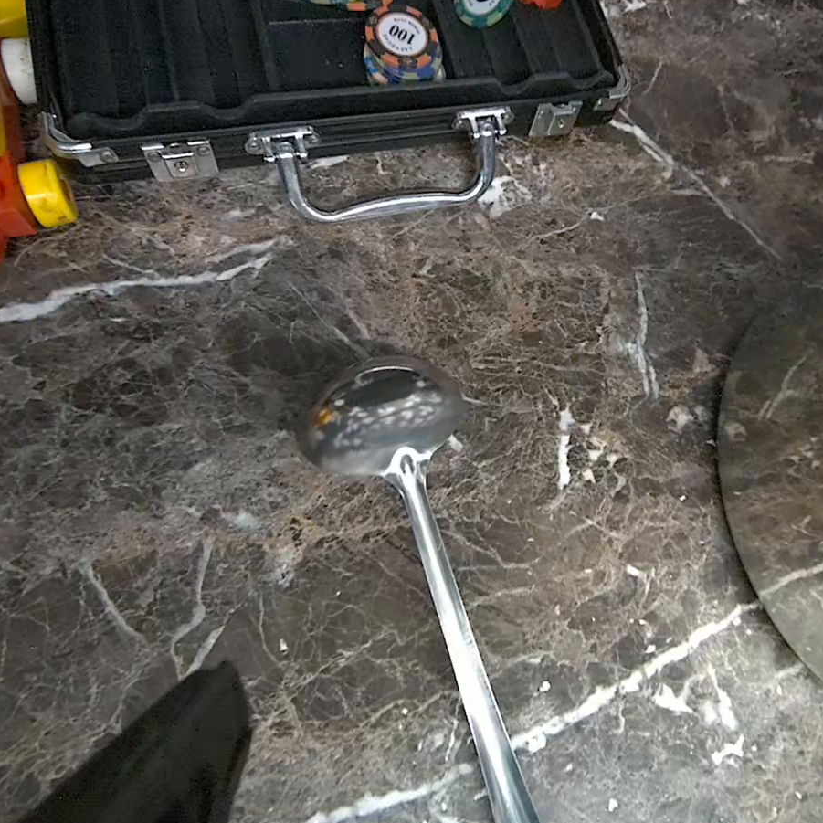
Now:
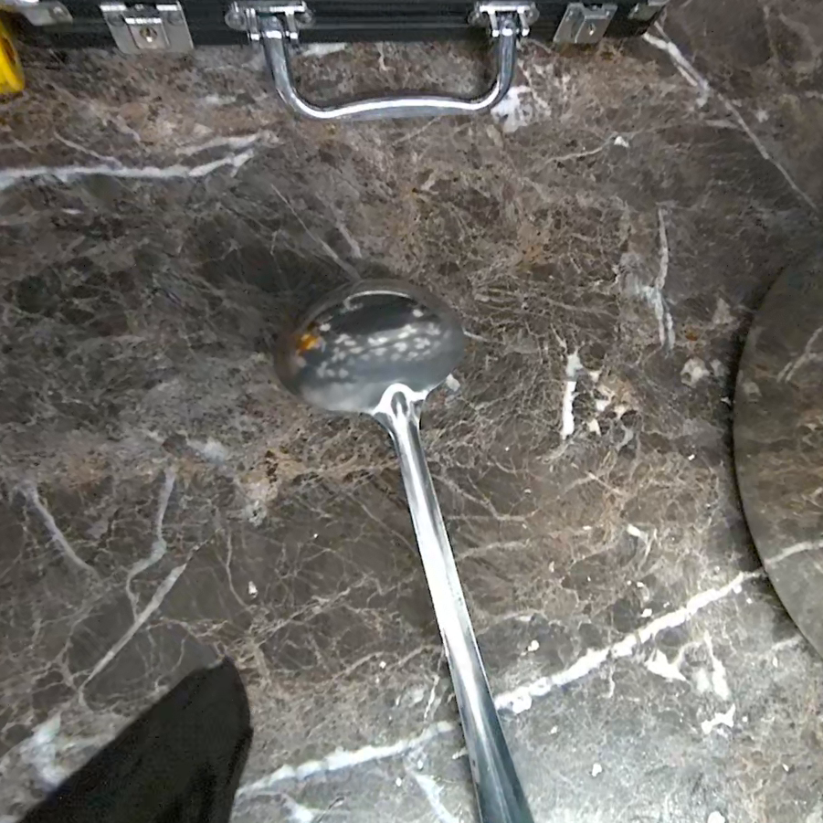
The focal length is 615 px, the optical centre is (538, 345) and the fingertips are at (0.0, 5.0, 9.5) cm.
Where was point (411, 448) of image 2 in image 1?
[420, 504]
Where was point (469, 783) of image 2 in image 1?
[491, 822]
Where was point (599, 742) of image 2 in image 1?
[613, 777]
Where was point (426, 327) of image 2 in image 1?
[428, 396]
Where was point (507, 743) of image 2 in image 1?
[524, 782]
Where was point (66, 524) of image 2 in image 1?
[117, 596]
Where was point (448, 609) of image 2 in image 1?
[460, 653]
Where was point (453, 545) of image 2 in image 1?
[464, 594]
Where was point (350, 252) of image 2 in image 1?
[359, 335]
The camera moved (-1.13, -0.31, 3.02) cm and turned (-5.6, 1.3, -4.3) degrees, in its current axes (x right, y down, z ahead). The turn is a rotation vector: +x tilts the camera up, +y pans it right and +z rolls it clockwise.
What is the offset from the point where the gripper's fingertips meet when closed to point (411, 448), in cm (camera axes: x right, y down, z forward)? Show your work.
In image 1: (420, 504)
Lens distortion: small, but non-square pixels can throw off triangulation
Depth ~ 25.2 cm
Right of the camera ~ -5.2 cm
Down from the camera ~ 3.9 cm
From the fingertips = (right, down, depth) - fingertips = (-5.2, 3.9, 25.2) - (0.0, 5.0, 9.5) = (-5.2, -1.1, 15.7) cm
Between the fingers? no
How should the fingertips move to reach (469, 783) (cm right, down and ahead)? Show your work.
In image 1: (491, 822)
Lens distortion: small
Corrected for the turn = (491, 822) rotated by (5.6, -1.3, 4.3) degrees = (449, 728)
Disparity in y = 728 - 783 = -55 px
Pixels from centre = 728 - 345 = 383 px
Depth = (focal length * move down - pixels from centre * move ahead) / disparity = (615 * (-0.31) - 383 * 3.02) / (-55) = (-190.65 - 1156.66) / (-55) = -1347.31 / (-55) = 24.5 cm
Right of the camera ~ -2.7 cm
Down from the camera ~ 16.3 cm
From the fingertips = (right, down, depth) - fingertips = (-2.7, 16.3, 24.5) - (0.0, 5.0, 9.5) = (-2.7, 11.3, 15.0) cm
Between the fingers? no
